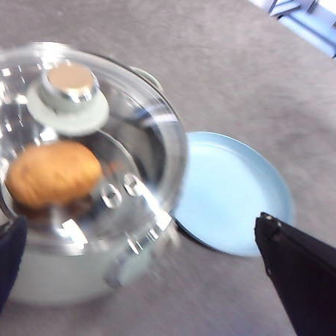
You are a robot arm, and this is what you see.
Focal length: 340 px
- How far forward is the orange-brown potato near (x=53, y=173), measured from the fingertips along where the gripper points?
- 19.1 centimeters
- left shift needed to align gripper with the orange-brown potato near (x=53, y=173)?
- yep
